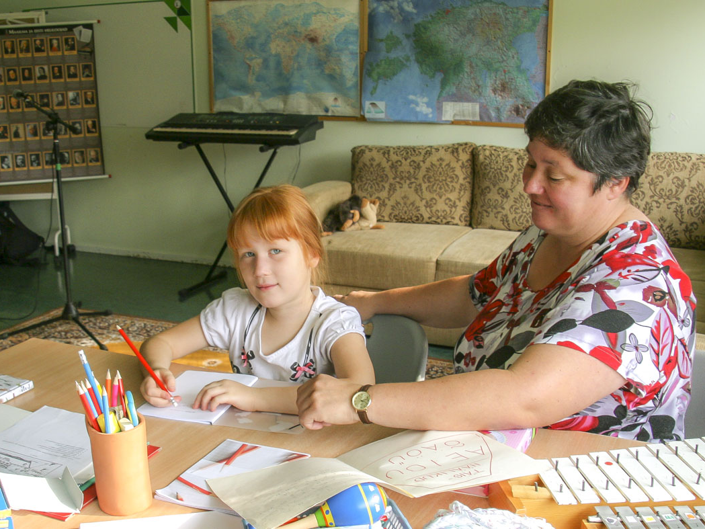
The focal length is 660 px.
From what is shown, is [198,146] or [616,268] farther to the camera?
[198,146]

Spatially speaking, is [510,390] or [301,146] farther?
[301,146]

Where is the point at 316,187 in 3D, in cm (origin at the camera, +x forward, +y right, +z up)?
(387, -21, 46)

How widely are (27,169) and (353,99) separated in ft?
8.24

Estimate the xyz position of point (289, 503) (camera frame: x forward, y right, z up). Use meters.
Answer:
(0.79, -0.08, -0.29)

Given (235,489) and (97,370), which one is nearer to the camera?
(235,489)

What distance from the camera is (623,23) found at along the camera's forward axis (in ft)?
11.7

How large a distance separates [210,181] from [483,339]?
3639 millimetres

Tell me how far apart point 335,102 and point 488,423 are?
3528 millimetres

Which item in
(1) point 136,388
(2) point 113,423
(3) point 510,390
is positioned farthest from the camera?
(1) point 136,388

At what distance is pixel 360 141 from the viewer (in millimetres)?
4293

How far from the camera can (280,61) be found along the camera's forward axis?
14.3 feet

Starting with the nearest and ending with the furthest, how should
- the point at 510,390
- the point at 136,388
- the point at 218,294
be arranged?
the point at 510,390, the point at 136,388, the point at 218,294

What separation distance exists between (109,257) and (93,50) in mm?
1559

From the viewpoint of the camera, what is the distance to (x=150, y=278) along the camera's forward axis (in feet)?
15.0

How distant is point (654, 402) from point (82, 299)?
366 cm

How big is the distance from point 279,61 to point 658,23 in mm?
2298

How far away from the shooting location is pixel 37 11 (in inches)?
196

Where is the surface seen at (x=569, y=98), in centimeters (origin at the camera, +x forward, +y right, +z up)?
(123, 41, 31)

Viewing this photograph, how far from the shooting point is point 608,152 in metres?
1.21

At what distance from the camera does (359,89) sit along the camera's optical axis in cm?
419

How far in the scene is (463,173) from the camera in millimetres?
3814

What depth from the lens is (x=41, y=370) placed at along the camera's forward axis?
4.40 ft
